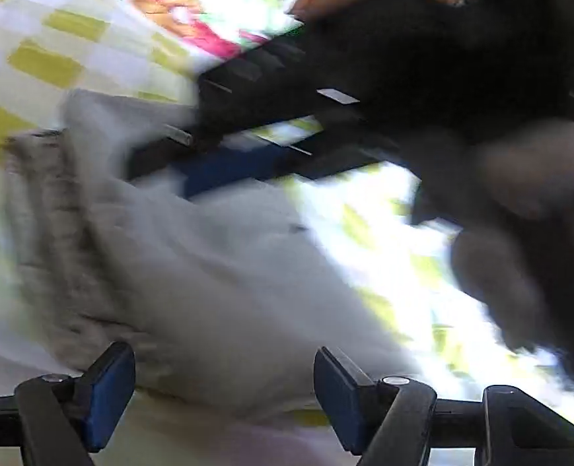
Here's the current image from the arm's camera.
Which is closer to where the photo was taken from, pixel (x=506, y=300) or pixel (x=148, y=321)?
Pixel (x=506, y=300)
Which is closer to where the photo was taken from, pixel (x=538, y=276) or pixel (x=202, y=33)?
Pixel (x=538, y=276)
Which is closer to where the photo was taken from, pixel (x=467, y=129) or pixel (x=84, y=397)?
Pixel (x=84, y=397)
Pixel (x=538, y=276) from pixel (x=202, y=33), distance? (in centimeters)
64.5 centimeters
